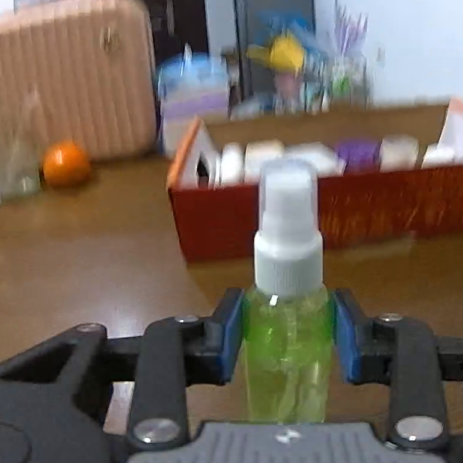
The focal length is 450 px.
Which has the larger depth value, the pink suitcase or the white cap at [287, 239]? The pink suitcase.
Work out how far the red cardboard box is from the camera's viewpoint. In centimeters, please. 36 cm.
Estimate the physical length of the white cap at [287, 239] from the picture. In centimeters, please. 4 cm.
